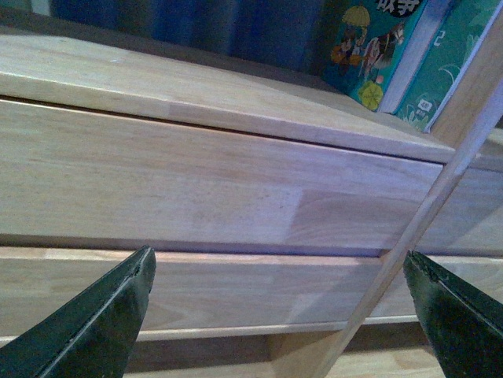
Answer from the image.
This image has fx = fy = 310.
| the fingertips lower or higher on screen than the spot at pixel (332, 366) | Higher. |
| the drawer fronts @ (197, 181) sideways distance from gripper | Left by 6.0 cm. |
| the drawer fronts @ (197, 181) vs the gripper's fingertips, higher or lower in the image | Higher. |
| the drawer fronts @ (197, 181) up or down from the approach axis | Down. |
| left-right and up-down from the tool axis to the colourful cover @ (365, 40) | Right by 15.3 cm / up by 3.6 cm. |
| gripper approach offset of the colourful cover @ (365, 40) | 40.9 cm. |
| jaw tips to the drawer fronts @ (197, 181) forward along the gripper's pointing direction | 19.1 cm. |
